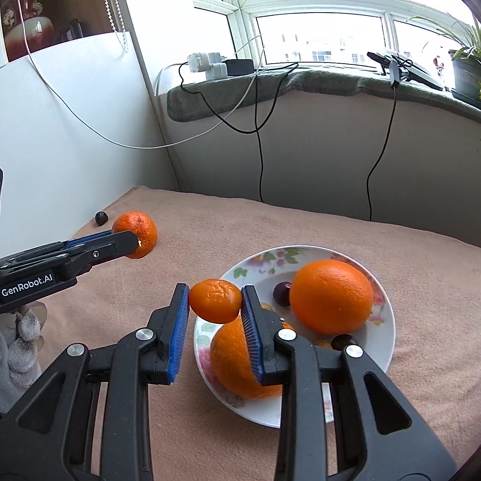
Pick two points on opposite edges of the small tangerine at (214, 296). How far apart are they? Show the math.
True size ≈ 2.3 cm
Edges: (212, 323), (217, 278)
Size in the image = sqrt((217 - 212)^2 + (323 - 278)^2) = 45 px
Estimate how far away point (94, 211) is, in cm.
44.1
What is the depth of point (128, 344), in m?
0.07
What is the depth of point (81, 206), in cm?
40.9
